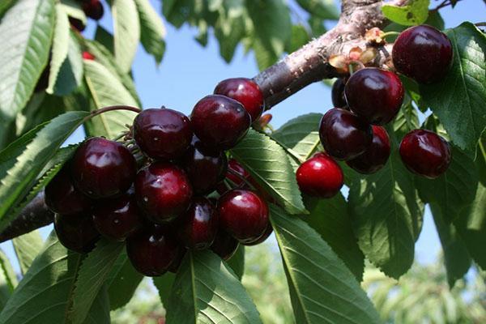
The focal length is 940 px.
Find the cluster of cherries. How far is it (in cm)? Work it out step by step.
Pixel: (166, 185)
Edges: (54, 227), (263, 108)
Apparent span = √((263 - 54)² + (227 - 108)²) = 241 px
Actual span ≈ 9.5 cm
Distance = focal length · actual span / apparent span = 940 · 9.5 / 241 = 37.1 cm
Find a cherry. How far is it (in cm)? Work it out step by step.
Pixel: (103, 168)
Edges: (72, 163), (134, 173)
Apparent span = √((134 - 72)² + (173 - 163)²) = 63 px
Actual span ≈ 2.4 cm
Distance = focal length · actual span / apparent span = 940 · 2.4 / 63 = 35.8 cm
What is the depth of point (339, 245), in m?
0.463
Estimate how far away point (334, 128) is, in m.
0.395
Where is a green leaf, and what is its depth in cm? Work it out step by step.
Pixel: (336, 231)
Edges: (318, 199), (362, 279)
Apparent span = √((362 - 318)² + (279 - 199)²) = 91 px
Actual span ≈ 4.5 cm
Distance = focal length · actual span / apparent span = 940 · 4.5 / 91 = 46.5 cm
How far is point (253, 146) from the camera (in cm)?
39.0
